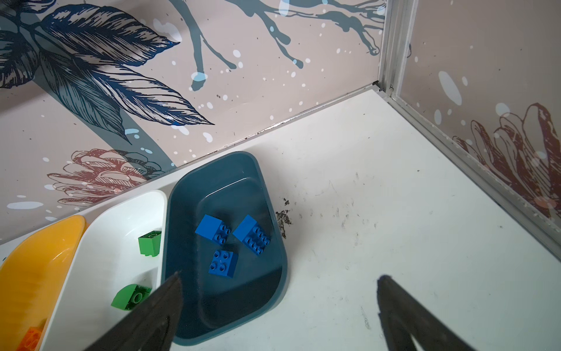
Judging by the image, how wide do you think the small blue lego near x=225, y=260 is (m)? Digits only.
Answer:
0.035
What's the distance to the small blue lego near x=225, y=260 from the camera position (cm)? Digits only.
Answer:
29.4
